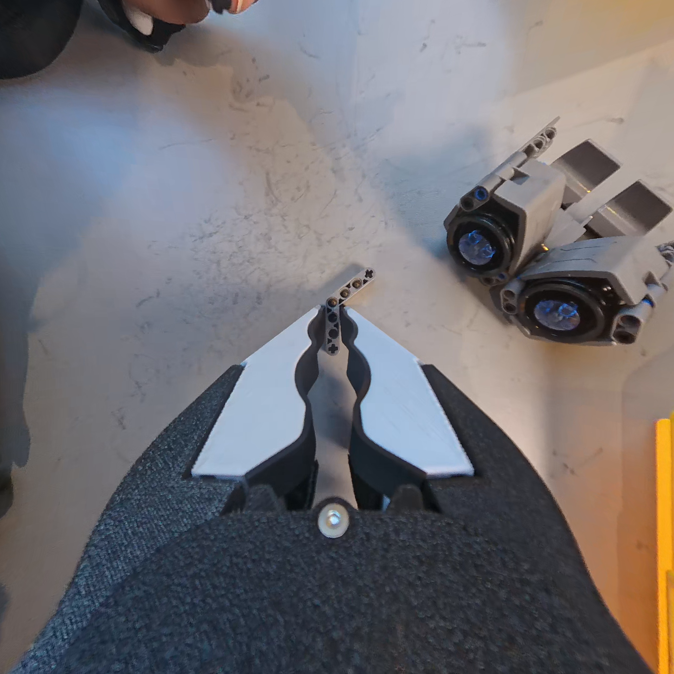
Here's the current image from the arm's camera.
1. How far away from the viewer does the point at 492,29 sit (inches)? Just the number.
6.3
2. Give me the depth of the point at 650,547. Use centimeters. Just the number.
13.4
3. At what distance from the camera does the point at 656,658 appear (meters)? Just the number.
0.130
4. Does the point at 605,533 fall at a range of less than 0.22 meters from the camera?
yes
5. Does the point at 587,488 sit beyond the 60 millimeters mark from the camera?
yes
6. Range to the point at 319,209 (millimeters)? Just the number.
162
